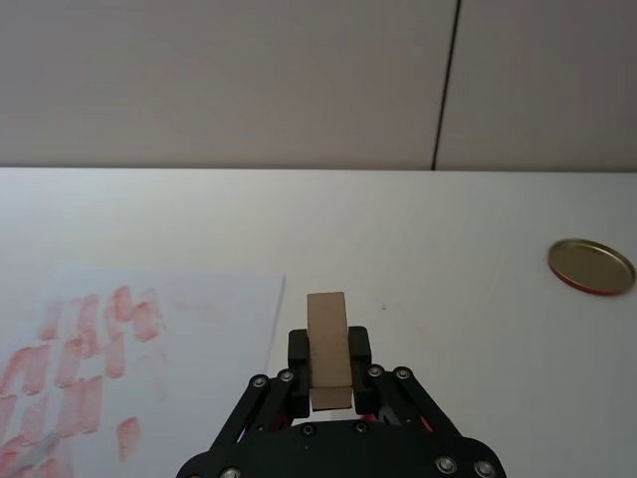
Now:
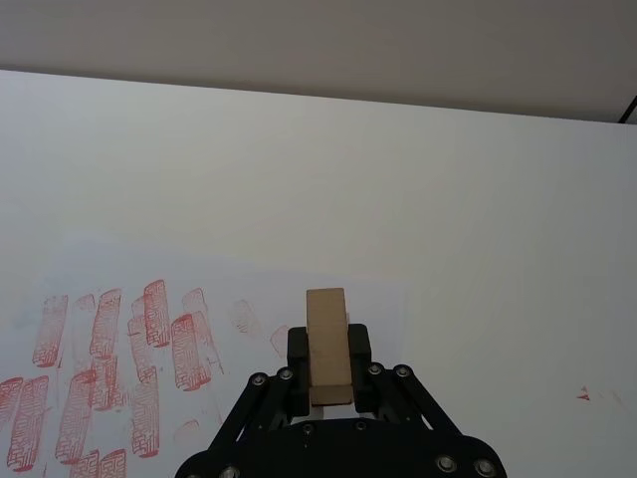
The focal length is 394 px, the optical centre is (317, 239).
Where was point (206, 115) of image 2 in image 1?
[158, 194]
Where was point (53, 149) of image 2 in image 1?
[49, 221]
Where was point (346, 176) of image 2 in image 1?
[250, 222]
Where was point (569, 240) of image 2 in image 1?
[381, 245]
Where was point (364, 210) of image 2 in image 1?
[259, 240]
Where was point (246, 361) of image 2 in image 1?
[180, 325]
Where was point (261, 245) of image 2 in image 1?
[192, 264]
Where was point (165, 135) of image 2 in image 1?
[130, 207]
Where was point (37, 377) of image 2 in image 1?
[41, 348]
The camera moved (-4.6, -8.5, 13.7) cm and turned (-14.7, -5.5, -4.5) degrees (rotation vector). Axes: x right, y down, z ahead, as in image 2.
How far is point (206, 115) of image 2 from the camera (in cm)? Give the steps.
Same point in image 1: (158, 194)
Lens distortion: small
With the camera's turn undone = (158, 194) rotated by (14.7, 5.5, 4.5) degrees = (200, 78)
Parallax in y = 78 - 115 = -37 px
Pixels from centre = 78 - 239 = -161 px
Depth = (focal length × move down - pixels from centre × move ahead) / parallax = (394 × (-8.5) - (-161) × 13.7) / (-37) = (-3349 - (-2205.7)) / (-37) = -1143.3 / (-37) = 30.9 cm
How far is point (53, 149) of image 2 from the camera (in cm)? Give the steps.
Same point in image 1: (49, 221)
Lens distortion: small
With the camera's turn undone = (49, 221) rotated by (14.7, 5.5, 4.5) degrees = (95, 101)
Parallax in y = 101 - 149 = -48 px
Pixels from centre = 101 - 239 = -138 px
Depth = (focal length × move down - pixels from centre × move ahead) / parallax = (394 × (-8.5) - (-138) × 13.7) / (-48) = (-3349 - (-1890.6)) / (-48) = -1458.4 / (-48) = 30.4 cm
